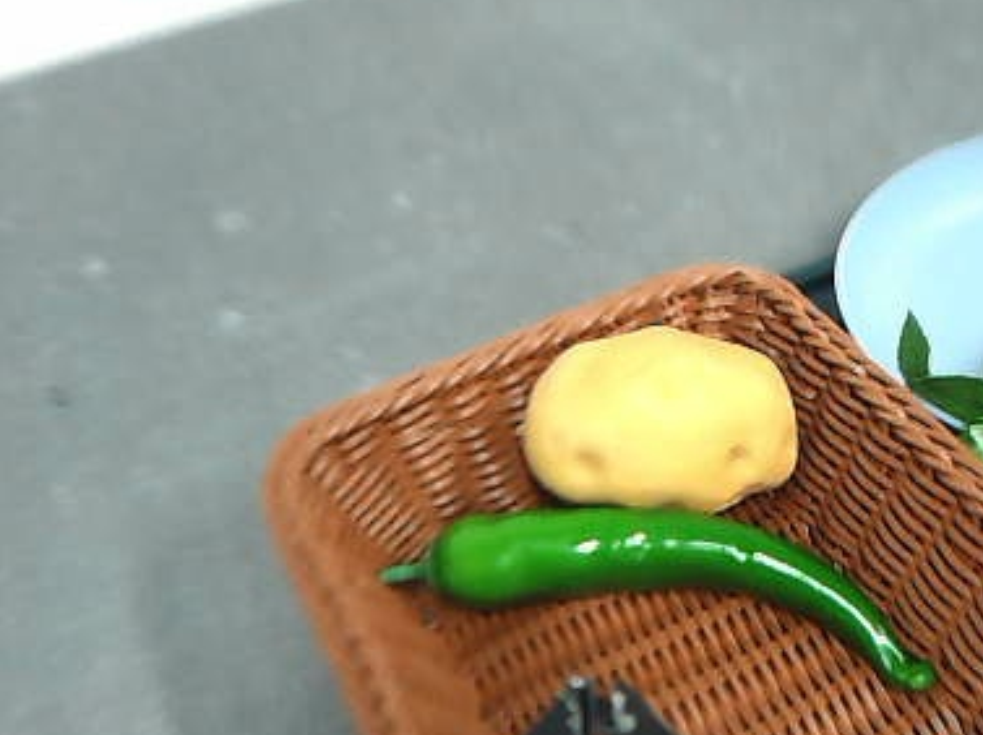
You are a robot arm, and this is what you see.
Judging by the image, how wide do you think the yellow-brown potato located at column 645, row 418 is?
About 2.3 inches.
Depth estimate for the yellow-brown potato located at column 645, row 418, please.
About 14.4 inches.
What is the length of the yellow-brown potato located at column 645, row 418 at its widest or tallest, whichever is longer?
About 3.4 inches.
